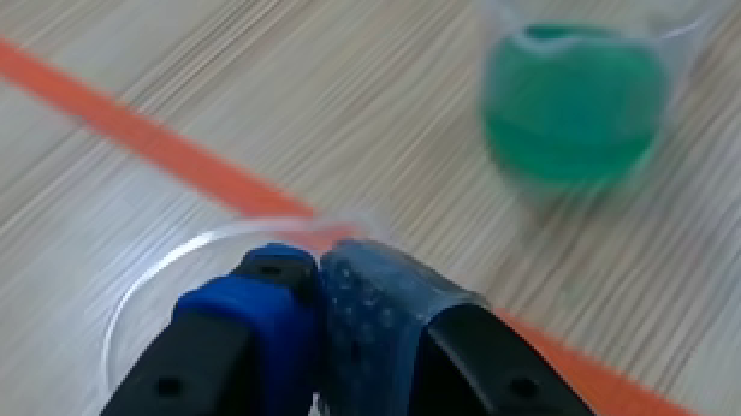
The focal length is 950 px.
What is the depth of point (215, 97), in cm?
45.0
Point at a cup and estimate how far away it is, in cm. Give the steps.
Pixel: (585, 44)
Opposite edges: (489, 44), (706, 36)
Span in pixels = sqrt((706 - 489)**2 + (44 - 36)**2) = 217 px
Physical span ~ 7.7 cm
Distance from the camera = focal length * physical span / span in pixels = 950 * 7.7 / 217 = 33.7 cm
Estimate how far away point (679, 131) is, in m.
0.404
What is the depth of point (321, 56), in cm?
46.0
